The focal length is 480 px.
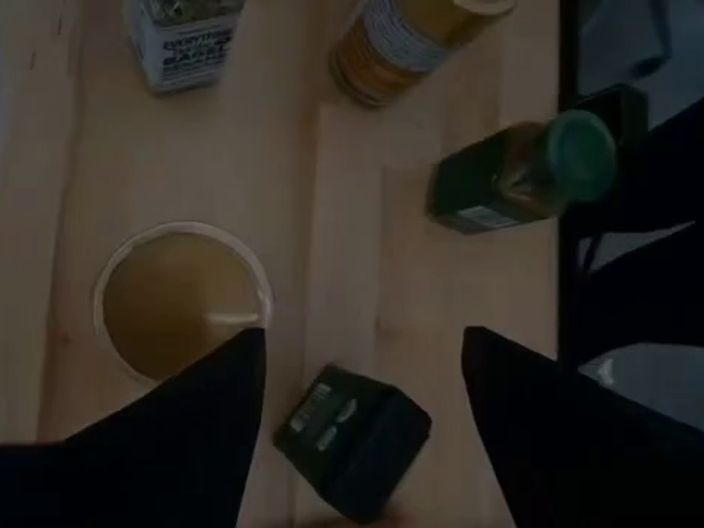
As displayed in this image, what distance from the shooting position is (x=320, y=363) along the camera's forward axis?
292mm

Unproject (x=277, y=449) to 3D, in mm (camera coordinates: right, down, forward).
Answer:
(-44, 109, 275)

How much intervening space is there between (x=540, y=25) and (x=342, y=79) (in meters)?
0.19

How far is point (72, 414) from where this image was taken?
0.775 feet

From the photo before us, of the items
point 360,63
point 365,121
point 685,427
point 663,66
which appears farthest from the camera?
point 663,66

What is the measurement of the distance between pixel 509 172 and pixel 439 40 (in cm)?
7.5

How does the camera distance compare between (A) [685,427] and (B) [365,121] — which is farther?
(B) [365,121]

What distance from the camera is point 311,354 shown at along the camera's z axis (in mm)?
290

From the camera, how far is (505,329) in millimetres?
349

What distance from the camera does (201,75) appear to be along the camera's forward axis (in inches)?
10.06

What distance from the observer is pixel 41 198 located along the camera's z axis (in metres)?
0.24

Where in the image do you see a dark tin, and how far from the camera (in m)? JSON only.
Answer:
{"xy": [349, 439], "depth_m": 0.218}

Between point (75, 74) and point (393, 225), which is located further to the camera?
point (393, 225)

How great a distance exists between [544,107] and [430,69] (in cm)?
15.6

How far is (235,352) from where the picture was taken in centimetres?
8.7

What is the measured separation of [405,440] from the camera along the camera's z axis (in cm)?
22.1

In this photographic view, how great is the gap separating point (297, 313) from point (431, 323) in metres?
0.10

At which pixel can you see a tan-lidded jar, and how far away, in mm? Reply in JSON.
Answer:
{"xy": [181, 299], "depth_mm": 165}

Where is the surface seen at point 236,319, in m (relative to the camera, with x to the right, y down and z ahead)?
(-0.042, 0.020, 0.172)
